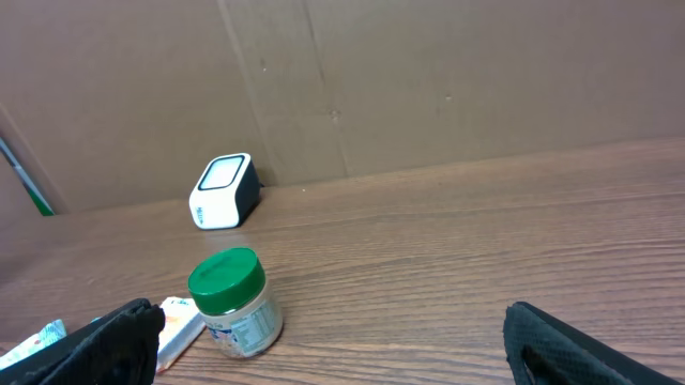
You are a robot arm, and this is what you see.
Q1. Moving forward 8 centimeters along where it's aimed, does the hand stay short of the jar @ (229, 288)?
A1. Yes

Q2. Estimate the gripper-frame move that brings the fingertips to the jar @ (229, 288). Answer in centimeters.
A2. 9.3 to the left; 12.4 down; 15.9 forward

